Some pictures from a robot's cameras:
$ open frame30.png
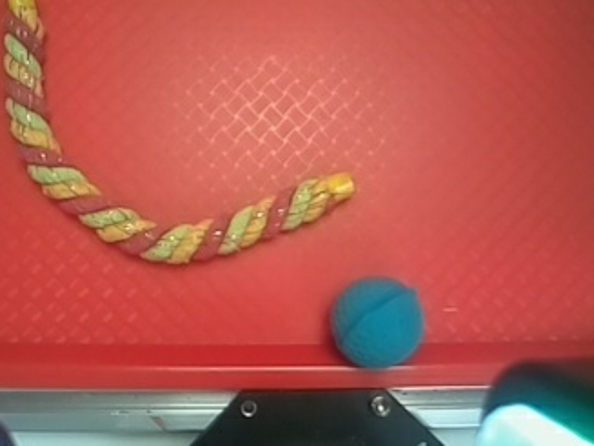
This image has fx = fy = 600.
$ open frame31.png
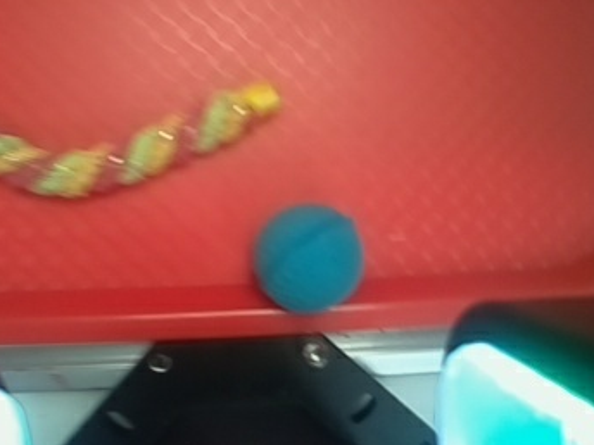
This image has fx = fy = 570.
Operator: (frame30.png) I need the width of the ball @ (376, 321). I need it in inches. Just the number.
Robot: 1.5
